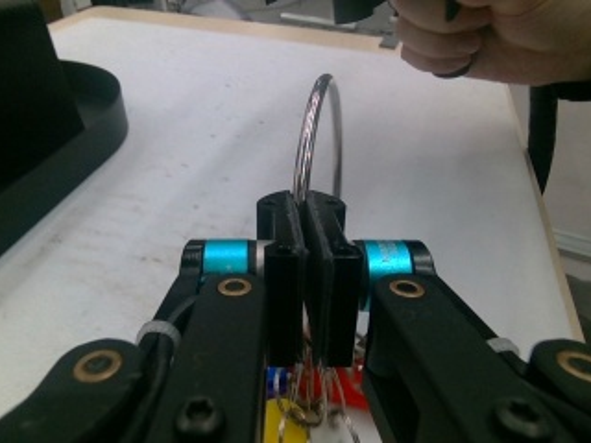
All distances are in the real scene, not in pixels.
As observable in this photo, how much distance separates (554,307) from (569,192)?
5.015ft

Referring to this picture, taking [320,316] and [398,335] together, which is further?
[320,316]

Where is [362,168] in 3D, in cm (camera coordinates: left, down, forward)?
(-4.5, -3.6, 27.9)

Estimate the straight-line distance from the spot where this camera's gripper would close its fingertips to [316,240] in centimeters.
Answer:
2.4

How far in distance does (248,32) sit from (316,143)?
0.26 metres

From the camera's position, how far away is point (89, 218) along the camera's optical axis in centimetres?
22.4

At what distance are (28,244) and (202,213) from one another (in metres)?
0.10

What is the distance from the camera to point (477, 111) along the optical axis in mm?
353

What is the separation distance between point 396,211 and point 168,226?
5.32 inches

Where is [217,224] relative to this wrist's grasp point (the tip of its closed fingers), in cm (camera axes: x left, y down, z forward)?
(4.6, -0.6, 11.5)

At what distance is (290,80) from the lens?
381 mm

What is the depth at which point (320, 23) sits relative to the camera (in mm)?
2437

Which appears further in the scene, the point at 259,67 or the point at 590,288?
the point at 259,67

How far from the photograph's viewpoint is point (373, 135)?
314mm

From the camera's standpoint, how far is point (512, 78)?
261mm

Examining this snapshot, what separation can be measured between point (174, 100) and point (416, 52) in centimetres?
20.0

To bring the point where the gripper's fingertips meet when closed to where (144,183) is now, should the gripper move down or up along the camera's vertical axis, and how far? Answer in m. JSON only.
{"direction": "up", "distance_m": 0.032}

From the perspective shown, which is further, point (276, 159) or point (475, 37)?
point (276, 159)

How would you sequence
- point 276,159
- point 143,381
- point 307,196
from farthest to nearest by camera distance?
point 276,159 → point 307,196 → point 143,381

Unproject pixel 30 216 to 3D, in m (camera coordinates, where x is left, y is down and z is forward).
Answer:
(0.148, -0.003, 0.211)

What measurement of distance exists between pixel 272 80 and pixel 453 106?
0.16 m

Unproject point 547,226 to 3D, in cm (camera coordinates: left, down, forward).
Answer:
(-14.8, 0.3, 24.8)

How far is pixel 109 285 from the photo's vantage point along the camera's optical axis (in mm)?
191

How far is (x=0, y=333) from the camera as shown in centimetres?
16.7

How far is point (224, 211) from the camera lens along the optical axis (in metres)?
0.24

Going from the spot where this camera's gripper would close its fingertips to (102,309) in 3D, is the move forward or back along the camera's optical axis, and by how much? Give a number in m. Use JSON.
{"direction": "forward", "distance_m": 0.067}

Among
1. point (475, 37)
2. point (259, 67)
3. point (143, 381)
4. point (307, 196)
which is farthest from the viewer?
point (259, 67)
